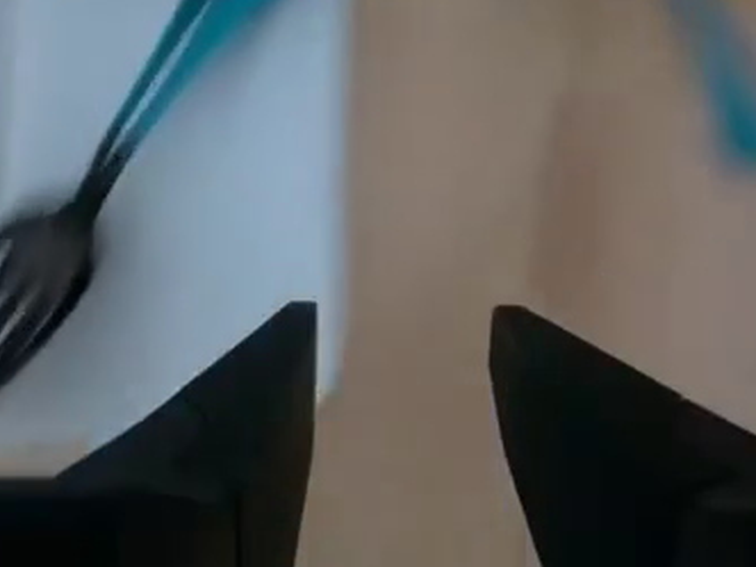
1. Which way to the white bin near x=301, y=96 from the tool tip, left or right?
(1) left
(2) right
(1)
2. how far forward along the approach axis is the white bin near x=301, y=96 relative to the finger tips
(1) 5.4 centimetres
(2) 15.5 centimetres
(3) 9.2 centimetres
(2)
